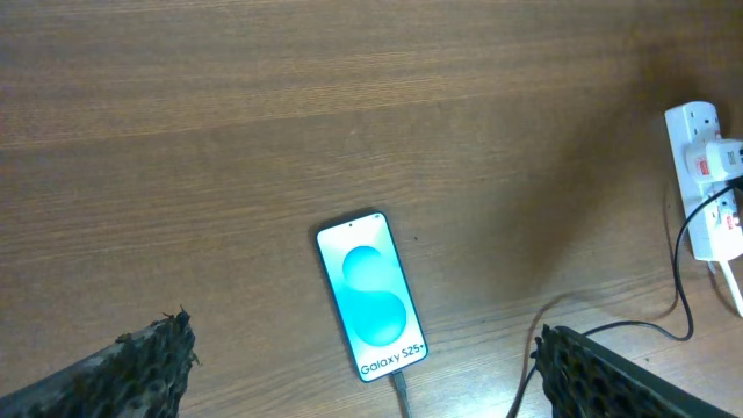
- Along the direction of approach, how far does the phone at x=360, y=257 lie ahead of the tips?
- The phone at x=360, y=257: 24.5 cm.
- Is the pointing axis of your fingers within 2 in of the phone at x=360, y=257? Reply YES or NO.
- NO
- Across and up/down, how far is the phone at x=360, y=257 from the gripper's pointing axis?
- The gripper should go 1.2 cm to the left and 13.5 cm down.
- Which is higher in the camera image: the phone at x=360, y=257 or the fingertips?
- In the camera image, the phone at x=360, y=257 appears higher than the fingertips.
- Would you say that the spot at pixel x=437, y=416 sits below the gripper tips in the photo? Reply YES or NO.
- YES.
